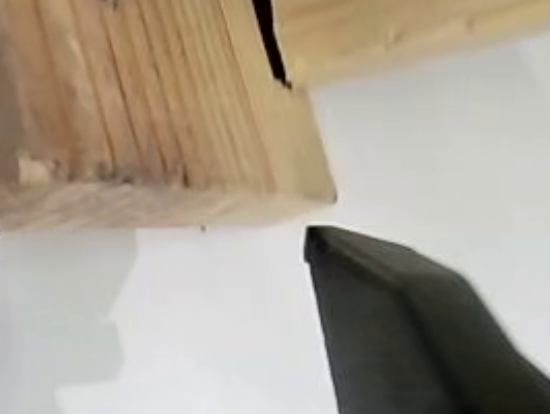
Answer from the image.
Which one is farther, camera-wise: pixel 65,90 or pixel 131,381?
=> pixel 131,381
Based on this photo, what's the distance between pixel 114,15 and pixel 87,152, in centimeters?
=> 2.5
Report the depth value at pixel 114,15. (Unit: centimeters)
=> 9.7
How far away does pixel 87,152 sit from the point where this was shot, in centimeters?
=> 8.6
